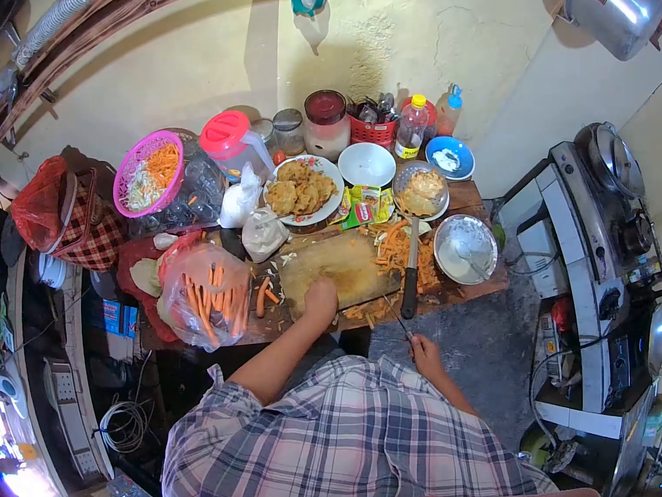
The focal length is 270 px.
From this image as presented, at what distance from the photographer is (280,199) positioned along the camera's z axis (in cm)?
67.3

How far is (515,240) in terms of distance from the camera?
1.526m

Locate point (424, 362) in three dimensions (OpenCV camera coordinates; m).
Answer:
(0.194, 0.243, 0.510)

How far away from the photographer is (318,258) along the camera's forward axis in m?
0.684

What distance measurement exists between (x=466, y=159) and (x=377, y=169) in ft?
0.925

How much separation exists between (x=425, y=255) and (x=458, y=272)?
0.104 metres

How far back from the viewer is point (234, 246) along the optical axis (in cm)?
67.7

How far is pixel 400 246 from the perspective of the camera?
0.671 meters

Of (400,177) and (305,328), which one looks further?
(400,177)

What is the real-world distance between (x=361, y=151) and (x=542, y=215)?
1259 millimetres

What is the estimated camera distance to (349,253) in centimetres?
67.9

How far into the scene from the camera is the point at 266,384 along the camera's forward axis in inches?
16.20

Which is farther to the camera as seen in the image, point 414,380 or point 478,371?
point 478,371

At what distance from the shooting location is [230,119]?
562 mm

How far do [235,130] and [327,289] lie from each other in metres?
0.418

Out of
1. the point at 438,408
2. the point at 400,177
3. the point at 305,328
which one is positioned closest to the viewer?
the point at 438,408

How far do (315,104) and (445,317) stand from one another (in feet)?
4.286

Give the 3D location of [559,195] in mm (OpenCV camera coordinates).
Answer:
(1156, -256, 983)

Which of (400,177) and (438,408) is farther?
(400,177)

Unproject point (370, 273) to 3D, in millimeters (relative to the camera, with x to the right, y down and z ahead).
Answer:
(96, 60, 656)

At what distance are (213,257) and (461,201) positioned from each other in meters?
0.720

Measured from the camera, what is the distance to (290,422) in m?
0.229

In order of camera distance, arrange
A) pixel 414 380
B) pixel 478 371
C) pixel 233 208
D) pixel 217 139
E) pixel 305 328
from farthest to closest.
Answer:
pixel 478 371, pixel 233 208, pixel 217 139, pixel 305 328, pixel 414 380
